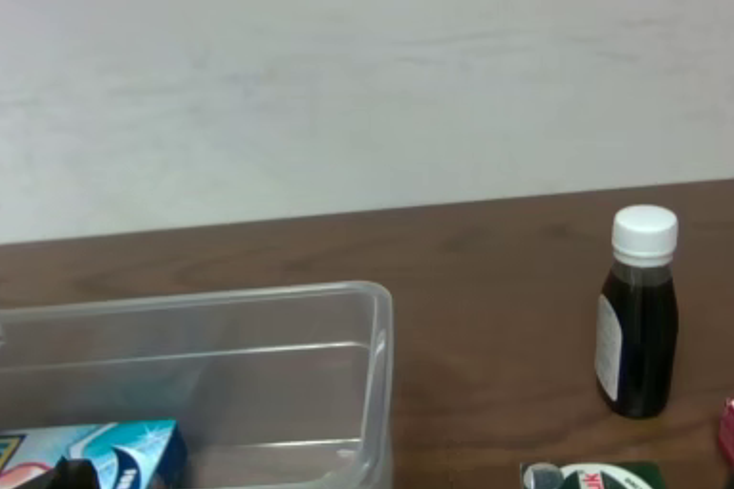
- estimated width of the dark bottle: 1.4 inches.
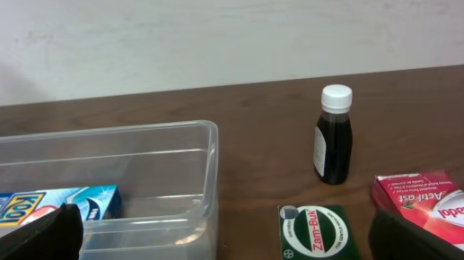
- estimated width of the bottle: 1.4 inches.
